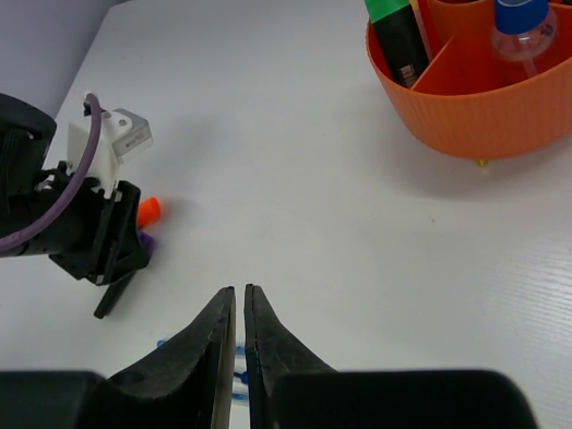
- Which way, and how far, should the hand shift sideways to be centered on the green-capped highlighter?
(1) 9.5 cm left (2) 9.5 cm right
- 2
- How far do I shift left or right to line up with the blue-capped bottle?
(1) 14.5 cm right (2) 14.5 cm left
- 1
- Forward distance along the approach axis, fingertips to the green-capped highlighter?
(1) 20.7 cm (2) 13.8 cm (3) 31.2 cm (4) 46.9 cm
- 1
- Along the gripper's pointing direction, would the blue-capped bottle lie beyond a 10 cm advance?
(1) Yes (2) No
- 1
